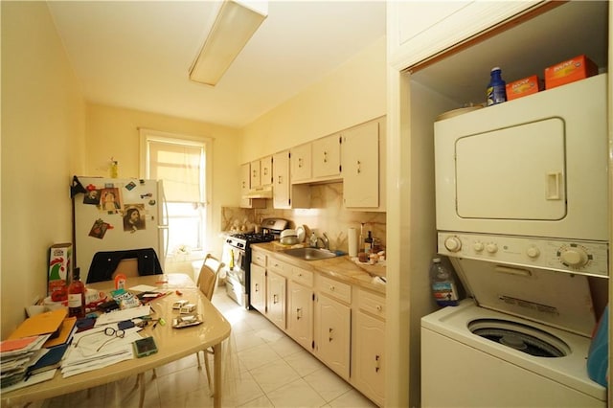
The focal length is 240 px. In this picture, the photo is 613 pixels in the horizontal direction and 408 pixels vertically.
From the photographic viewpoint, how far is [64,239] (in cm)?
211

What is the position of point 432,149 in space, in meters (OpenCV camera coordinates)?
(0.66, -0.28, 1.28)

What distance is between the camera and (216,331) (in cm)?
119

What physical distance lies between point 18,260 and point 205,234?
2.85 metres

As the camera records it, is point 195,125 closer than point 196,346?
No

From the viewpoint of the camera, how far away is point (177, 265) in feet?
12.6

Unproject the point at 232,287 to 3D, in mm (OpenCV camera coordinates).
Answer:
(-1082, 1221, 3568)

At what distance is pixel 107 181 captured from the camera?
2.42 meters

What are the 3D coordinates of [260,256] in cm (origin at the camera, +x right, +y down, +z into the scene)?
(-57, 64, 299)

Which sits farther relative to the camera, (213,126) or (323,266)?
(213,126)

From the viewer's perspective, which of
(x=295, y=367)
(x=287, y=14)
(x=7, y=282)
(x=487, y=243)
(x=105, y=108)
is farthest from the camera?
(x=105, y=108)

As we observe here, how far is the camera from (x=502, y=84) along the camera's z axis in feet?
3.15

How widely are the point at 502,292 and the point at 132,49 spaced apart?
3168mm

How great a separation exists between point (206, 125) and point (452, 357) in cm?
435

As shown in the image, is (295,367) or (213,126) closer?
(295,367)

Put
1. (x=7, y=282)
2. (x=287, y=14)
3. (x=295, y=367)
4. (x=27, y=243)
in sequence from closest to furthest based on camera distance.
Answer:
1. (x=7, y=282)
2. (x=27, y=243)
3. (x=287, y=14)
4. (x=295, y=367)

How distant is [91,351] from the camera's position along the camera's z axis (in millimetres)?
1007

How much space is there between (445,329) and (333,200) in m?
1.90

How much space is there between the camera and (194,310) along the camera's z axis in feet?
4.65

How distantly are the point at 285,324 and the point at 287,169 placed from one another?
1.74m

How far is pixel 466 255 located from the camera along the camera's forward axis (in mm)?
1014

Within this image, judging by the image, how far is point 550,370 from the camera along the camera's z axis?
0.75 m

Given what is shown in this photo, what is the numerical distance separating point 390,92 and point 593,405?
4.05ft
